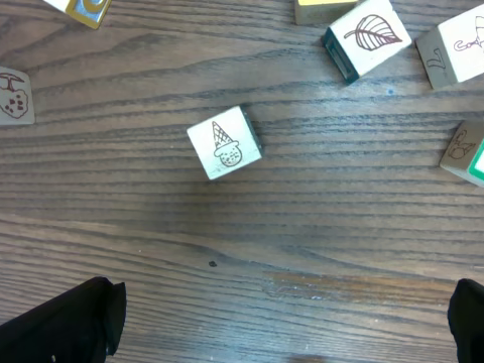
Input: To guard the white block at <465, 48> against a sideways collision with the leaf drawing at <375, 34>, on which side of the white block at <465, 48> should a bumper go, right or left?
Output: Left.
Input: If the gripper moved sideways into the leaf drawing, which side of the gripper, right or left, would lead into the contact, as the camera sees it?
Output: Right.
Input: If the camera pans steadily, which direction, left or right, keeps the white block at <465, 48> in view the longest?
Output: Right.
